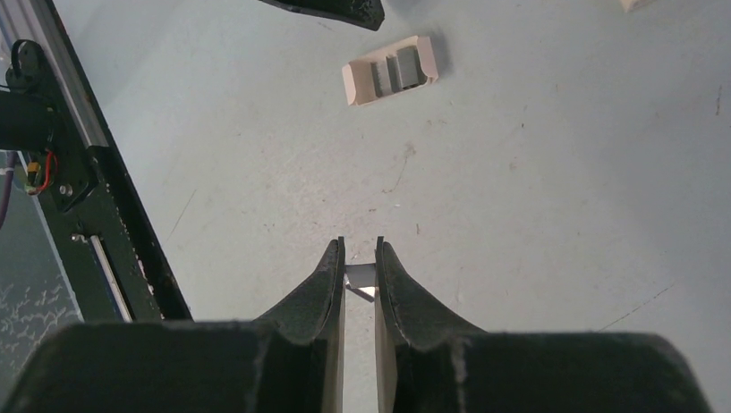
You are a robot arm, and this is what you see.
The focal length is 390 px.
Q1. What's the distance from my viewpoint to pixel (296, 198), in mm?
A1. About 318mm.

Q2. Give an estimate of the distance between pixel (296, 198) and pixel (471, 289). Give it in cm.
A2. Somewhere around 15.4cm.

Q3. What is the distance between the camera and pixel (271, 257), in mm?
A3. Approximately 331mm.

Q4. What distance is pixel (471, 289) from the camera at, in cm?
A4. The depth is 26.4cm.

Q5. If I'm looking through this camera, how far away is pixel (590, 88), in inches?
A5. 9.0in from the camera.

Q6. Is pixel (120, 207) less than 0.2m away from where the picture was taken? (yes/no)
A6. No

